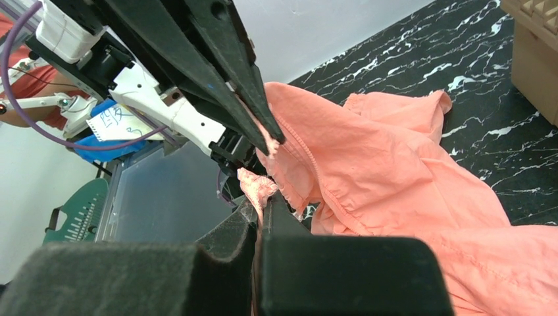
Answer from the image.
Prompt: I'm trying to tell which is farther from the camera, point x=62, y=193 or point x=112, y=81. Answer in JSON.
Response: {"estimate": "point x=62, y=193"}

Prompt: camera to point x=48, y=166 distance pls
Report lengths in inches. Answer in JSON.
Response: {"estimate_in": 82.0}

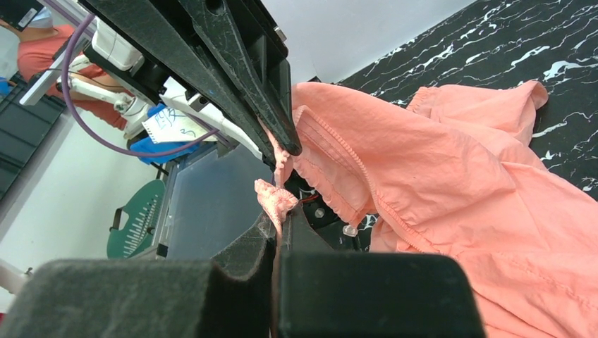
Prompt: I'm trying to tell which is farther from the camera, point x=532, y=190 or point x=6, y=186. Answer in JSON.
Response: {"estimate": "point x=6, y=186"}

Prompt: camera to point x=511, y=272 distance pls
Report lengths in inches. Answer in JSON.
Response: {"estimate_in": 11.8}

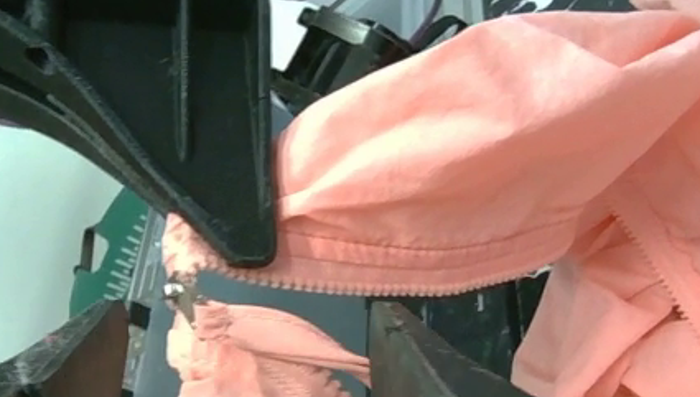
Prompt: I'm trying to tell which is farther from the camera, point x=152, y=328 or point x=562, y=4. Answer in JSON.
Response: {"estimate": "point x=152, y=328"}

Prompt: camera to point x=490, y=231 distance pls
Report lengths in inches. Answer in JSON.
Response: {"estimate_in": 8.6}

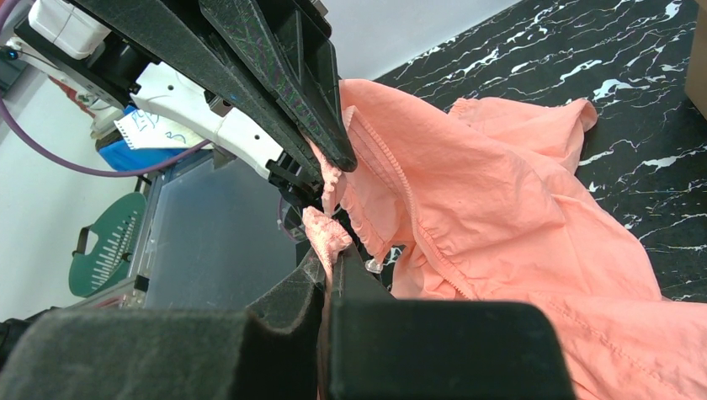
Prompt: I'm trying to tell which is farther from the camera, point x=352, y=56 or point x=683, y=202. Answer in JSON.
Response: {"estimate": "point x=352, y=56"}

Prompt: camera to point x=167, y=269 distance pls
Report lengths in inches. Answer in JSON.
Response: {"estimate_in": 29.2}

